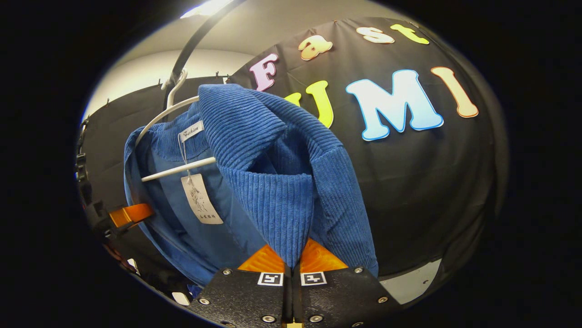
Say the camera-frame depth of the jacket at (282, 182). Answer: 98mm.
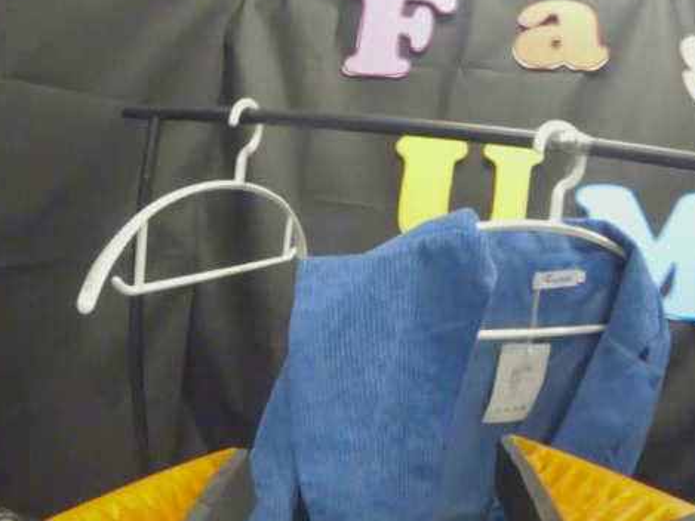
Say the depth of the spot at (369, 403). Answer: 300mm.
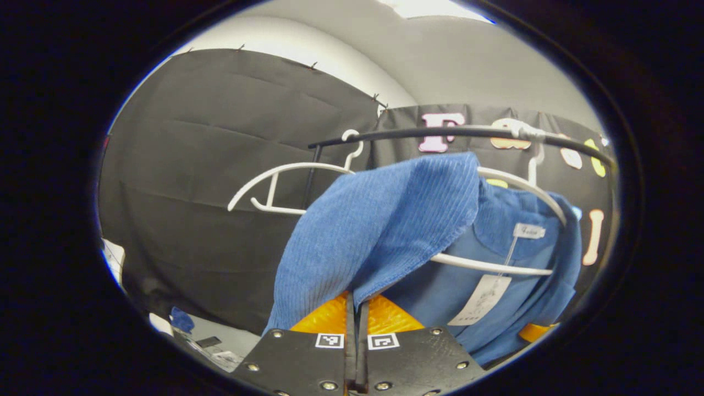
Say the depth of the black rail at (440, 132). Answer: 217mm.
